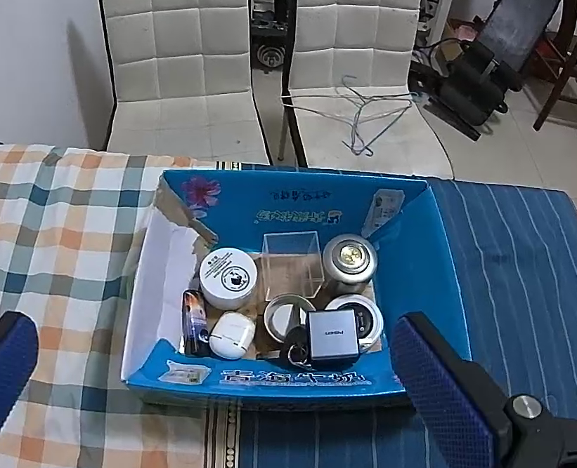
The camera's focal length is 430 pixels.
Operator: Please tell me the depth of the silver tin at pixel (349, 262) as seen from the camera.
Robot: 51.5 cm
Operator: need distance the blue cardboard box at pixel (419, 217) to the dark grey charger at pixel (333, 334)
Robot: 18.5 cm
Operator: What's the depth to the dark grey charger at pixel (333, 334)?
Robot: 46.0 cm
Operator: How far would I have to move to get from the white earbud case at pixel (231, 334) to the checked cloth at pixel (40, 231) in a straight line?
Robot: 31.5 cm
